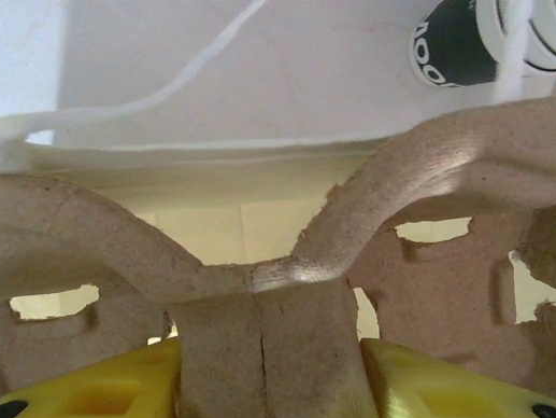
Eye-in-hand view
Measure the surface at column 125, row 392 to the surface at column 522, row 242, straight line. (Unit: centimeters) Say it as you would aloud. Nine centimetres.
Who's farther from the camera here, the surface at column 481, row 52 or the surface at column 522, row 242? The surface at column 481, row 52.
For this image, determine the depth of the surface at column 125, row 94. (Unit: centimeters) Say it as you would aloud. Thirty centimetres.
